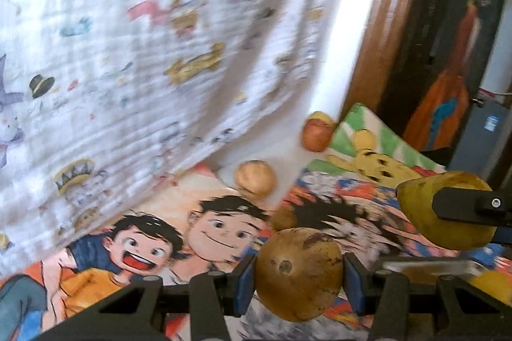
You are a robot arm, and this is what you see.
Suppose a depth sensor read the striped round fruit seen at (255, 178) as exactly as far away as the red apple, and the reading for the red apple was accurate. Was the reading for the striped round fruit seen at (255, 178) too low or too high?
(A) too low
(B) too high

B

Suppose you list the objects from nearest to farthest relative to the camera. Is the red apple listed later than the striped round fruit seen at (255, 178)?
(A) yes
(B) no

A

